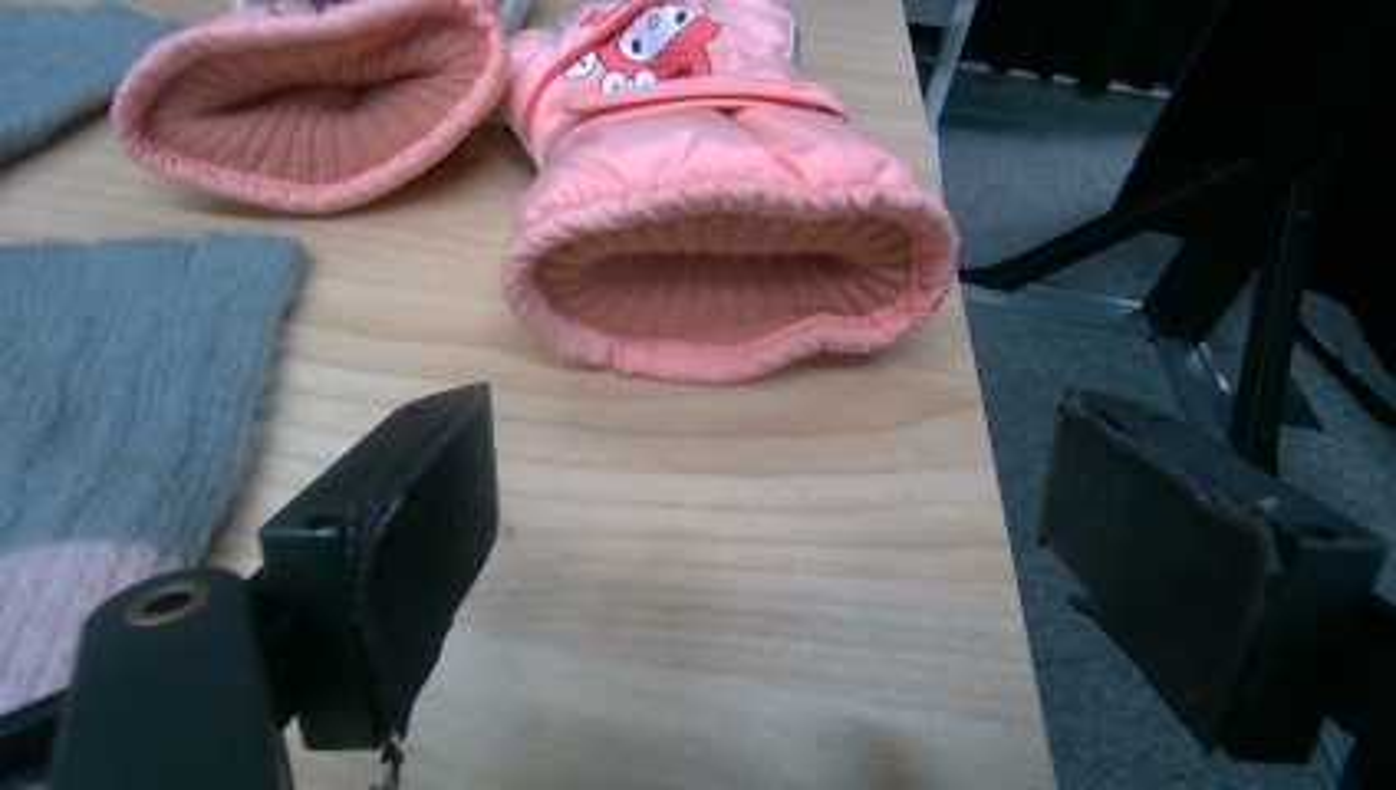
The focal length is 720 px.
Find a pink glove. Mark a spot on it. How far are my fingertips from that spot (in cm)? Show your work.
Where the fingertips would meet: pixel (753, 436), depth ≈ 11.2 cm
Pink glove: pixel (735, 241), depth ≈ 15.0 cm
Ahead = object depth − fingertip depth = 15.0 − 11.2 = 3.8 cm
Right of the fingertips ≈ -0.1 cm
Down from the fingertips ≈ -3.8 cm
Straight-line distance = √(ahead² + right² + down²) = √(3.8² + (-0.1)² + (-3.8)²) = 5.4 cm
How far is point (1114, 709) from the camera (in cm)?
74.9
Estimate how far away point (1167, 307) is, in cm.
115.3
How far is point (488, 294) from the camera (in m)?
0.190
